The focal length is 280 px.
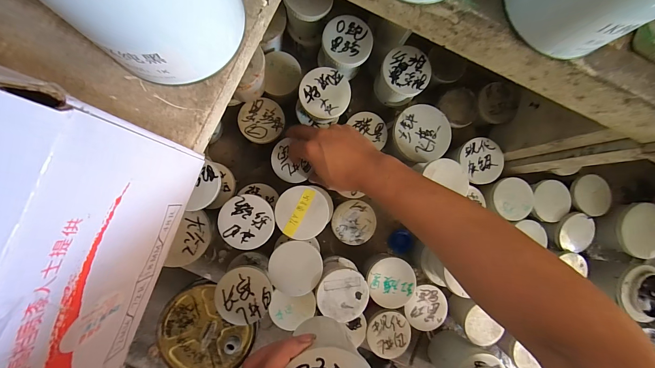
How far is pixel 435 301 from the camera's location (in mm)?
462

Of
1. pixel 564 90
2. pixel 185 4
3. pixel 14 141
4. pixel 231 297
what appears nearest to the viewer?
pixel 14 141

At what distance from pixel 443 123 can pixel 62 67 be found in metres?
0.454

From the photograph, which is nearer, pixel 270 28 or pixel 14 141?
pixel 14 141

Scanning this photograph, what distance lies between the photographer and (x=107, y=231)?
127 mm

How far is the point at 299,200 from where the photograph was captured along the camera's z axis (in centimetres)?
38.3

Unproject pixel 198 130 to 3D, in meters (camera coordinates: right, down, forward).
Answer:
(-0.099, -0.041, 0.217)

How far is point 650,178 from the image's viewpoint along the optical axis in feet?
1.806

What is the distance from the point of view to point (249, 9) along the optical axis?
225 millimetres

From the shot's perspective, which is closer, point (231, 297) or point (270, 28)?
point (231, 297)

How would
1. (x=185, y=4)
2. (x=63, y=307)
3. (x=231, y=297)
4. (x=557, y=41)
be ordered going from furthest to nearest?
(x=231, y=297), (x=557, y=41), (x=185, y=4), (x=63, y=307)

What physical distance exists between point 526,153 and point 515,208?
9.3 centimetres

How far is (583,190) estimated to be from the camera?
0.483m

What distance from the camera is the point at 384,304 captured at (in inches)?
17.63

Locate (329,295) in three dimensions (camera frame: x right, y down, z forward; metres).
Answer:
(0.002, 0.149, 0.376)

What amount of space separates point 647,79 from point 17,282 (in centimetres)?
43.0

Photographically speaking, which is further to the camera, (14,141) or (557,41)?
(557,41)

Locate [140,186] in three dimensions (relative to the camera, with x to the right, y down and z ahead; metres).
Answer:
(-0.093, 0.001, 0.140)

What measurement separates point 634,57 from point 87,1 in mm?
398

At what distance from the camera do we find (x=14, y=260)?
0.086 metres

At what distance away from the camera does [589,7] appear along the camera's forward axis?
0.644ft

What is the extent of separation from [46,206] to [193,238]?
1.127ft

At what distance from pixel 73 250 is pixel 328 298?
31.2cm
